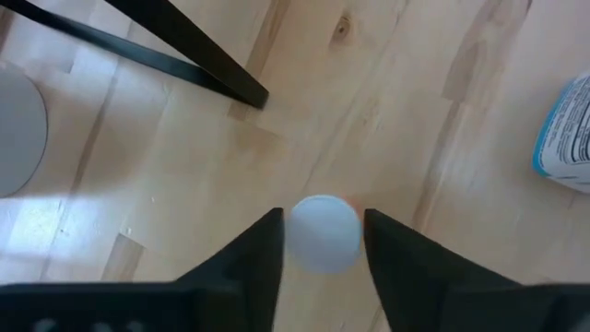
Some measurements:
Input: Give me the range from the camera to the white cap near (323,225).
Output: 10 cm
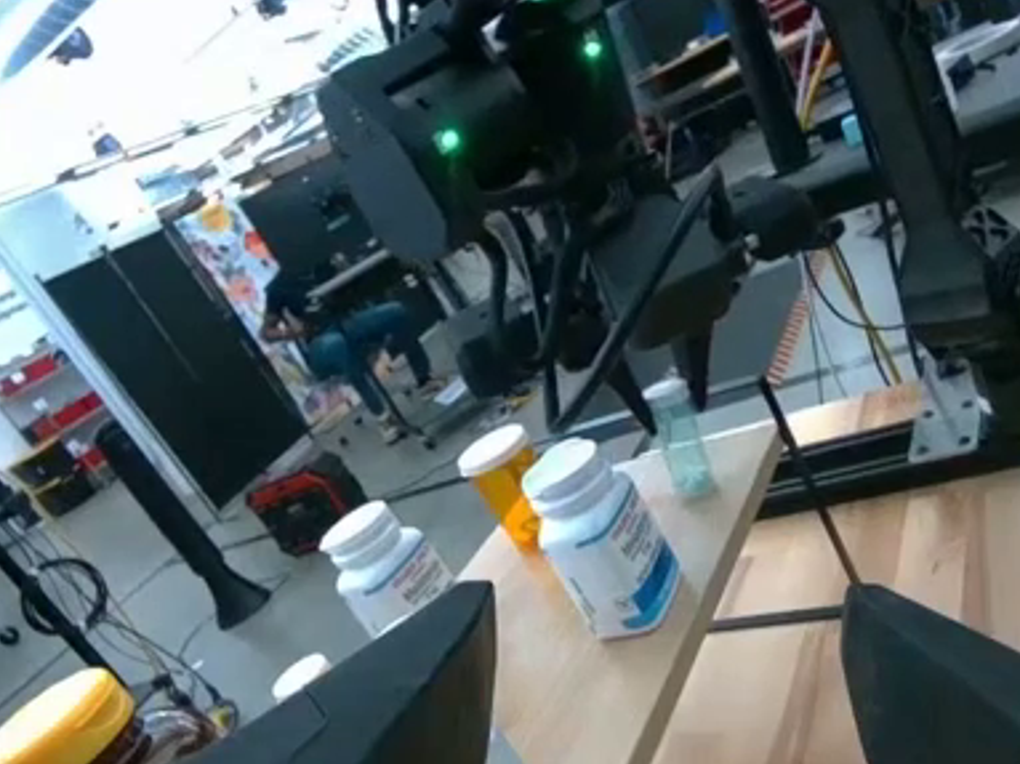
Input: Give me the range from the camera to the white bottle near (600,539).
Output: 37 cm
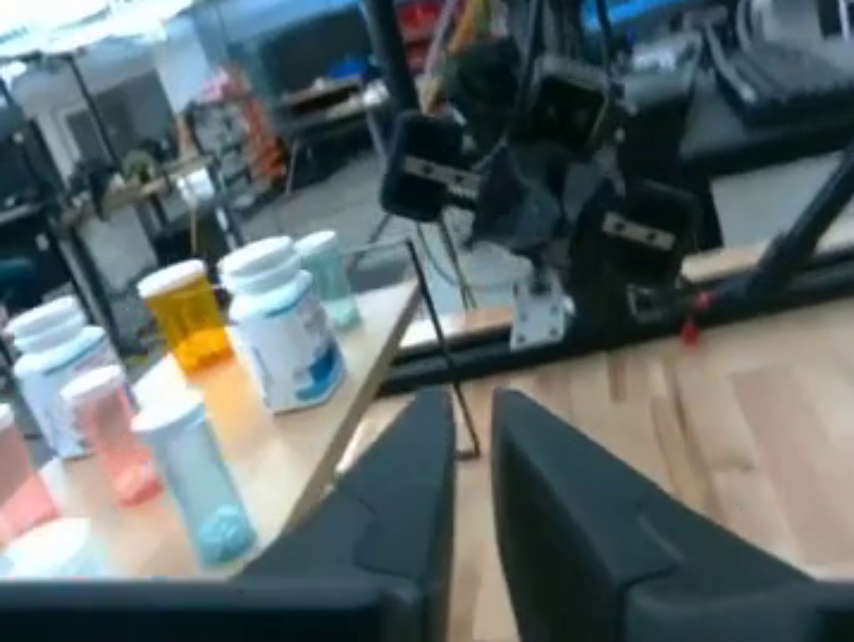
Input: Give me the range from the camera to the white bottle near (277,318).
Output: 38 cm
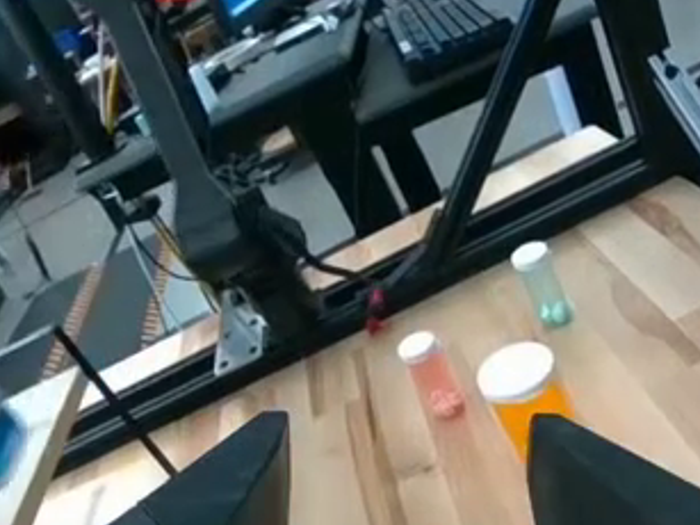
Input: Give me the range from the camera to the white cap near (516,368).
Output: 42 cm
